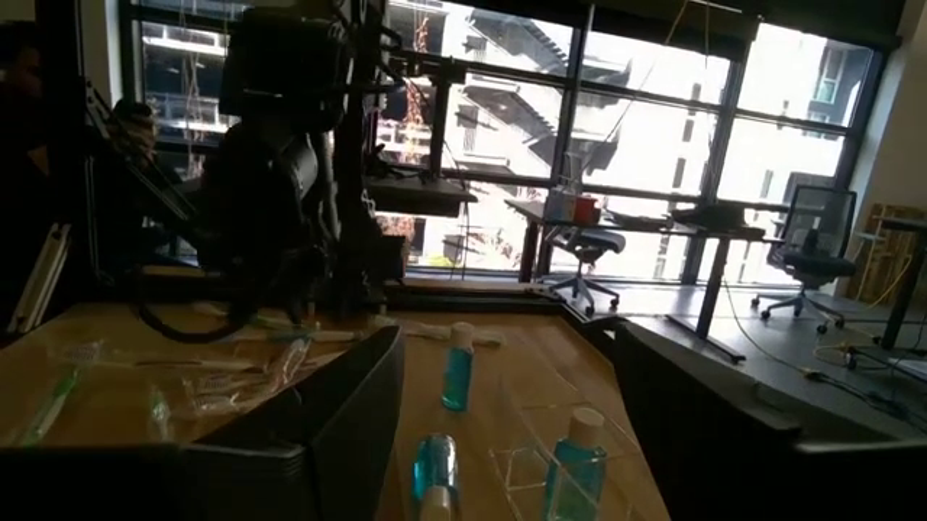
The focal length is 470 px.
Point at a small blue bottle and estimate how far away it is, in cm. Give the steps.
Pixel: (455, 397)
Edges: (453, 410), (464, 322)
Size in pixels = √((464 - 453)² + (410 - 322)²) = 89 px
Actual size ≈ 9.5 cm
Distance from the camera = focal length · actual size / size in pixels = 470 · 9.5 / 89 = 50.2 cm
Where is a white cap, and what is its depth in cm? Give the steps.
Pixel: (587, 421)
Edges: (581, 447), (590, 409)
Size in pixels = √((590 - 581)² + (447 - 409)²) = 39 px
Actual size ≈ 2.7 cm
Distance from the camera = focal length · actual size / size in pixels = 470 · 2.7 / 39 = 32.5 cm
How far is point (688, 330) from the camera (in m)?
3.425
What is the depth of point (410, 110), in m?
3.277
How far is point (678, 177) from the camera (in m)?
4.200
